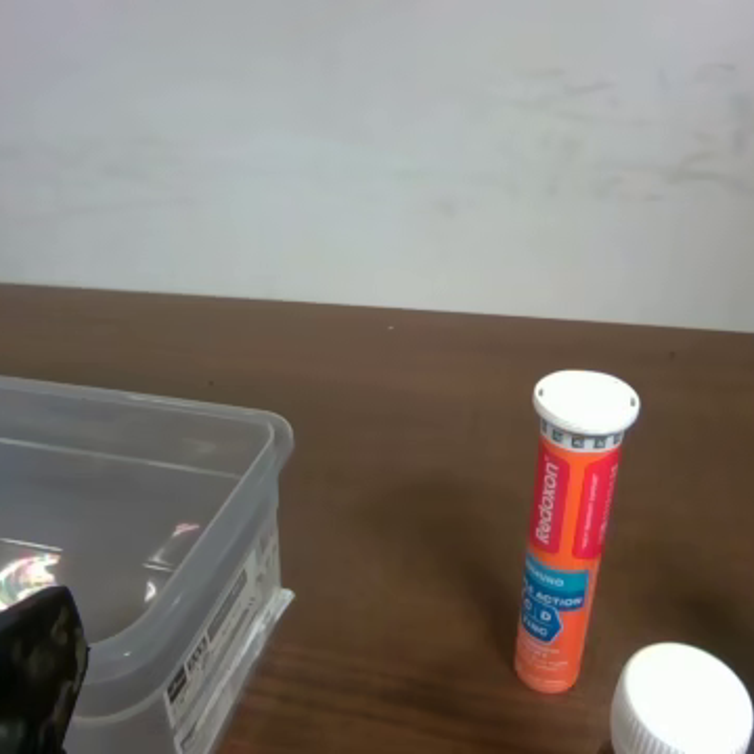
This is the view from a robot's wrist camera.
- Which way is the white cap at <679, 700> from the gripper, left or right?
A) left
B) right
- B
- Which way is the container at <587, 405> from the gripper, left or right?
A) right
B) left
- A
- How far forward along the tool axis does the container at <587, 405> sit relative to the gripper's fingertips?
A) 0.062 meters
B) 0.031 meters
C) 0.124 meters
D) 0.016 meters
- C
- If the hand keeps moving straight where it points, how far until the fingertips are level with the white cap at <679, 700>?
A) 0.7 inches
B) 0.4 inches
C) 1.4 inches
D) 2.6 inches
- C
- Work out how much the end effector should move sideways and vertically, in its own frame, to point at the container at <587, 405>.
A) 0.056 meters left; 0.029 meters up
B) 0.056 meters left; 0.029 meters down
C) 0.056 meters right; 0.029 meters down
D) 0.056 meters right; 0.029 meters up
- C
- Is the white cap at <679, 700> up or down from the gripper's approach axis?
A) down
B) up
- A
